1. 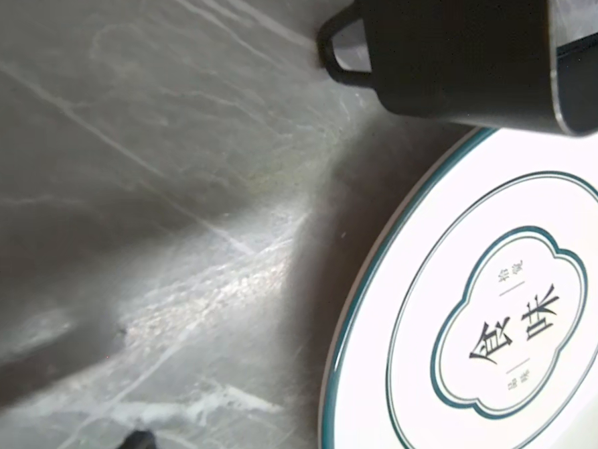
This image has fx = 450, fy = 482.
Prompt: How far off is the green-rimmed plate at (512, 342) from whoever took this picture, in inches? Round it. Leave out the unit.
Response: 7

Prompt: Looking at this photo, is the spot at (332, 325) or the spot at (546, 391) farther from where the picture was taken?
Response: spot at (546, 391)

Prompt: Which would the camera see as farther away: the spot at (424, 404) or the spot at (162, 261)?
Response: spot at (424, 404)

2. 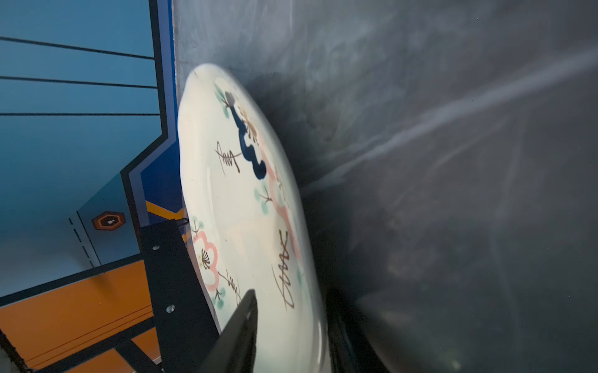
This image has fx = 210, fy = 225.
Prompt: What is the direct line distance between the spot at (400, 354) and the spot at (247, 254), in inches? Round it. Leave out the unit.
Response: 4

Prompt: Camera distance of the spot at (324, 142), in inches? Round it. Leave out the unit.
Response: 3

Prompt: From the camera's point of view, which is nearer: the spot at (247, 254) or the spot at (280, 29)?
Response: spot at (280, 29)

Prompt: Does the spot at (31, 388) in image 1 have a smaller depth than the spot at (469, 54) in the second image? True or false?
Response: false

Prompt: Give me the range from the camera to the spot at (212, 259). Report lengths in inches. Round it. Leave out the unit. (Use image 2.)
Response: 8

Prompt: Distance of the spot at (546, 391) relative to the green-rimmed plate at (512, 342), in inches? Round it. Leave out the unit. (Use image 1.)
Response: 2

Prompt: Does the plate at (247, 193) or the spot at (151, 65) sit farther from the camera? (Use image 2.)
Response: spot at (151, 65)

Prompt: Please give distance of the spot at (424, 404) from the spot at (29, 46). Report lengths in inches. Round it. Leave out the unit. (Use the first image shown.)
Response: 6

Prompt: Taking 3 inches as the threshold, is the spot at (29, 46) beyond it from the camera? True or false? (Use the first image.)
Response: true

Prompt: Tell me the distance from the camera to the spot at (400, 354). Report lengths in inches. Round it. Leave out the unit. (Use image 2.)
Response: 3

